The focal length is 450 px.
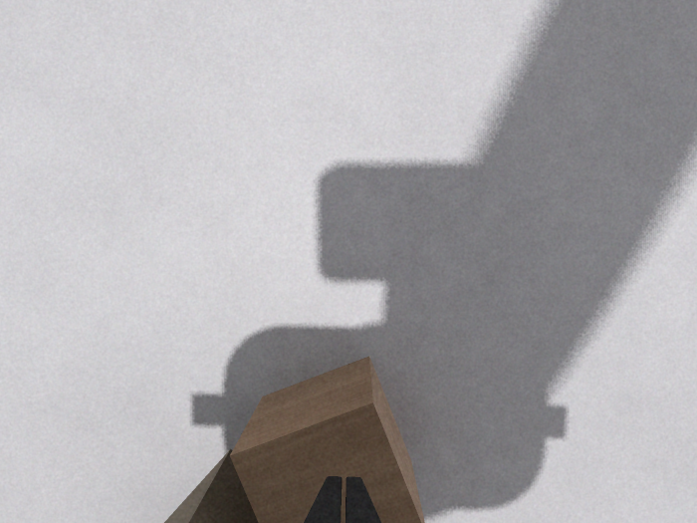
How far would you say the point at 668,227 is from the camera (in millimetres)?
146

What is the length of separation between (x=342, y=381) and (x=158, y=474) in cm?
7.8

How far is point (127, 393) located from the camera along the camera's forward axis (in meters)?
0.155

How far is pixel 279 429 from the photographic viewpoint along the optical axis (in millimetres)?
119

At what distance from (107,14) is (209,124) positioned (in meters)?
0.047

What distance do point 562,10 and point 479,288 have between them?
9.1 cm

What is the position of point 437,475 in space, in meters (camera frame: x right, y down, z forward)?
(0.031, 0.074, 0.155)

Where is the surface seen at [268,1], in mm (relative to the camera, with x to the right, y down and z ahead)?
(-25, -83, 143)

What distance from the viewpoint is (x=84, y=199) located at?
0.150 metres

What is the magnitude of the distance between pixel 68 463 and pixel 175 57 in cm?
14.5

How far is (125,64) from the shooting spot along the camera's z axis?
14.6cm

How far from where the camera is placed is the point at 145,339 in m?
0.154

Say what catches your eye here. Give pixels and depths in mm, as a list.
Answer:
- block [325, 444]: 114 mm

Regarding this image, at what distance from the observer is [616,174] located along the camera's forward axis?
14.5 centimetres

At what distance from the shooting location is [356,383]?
131 millimetres
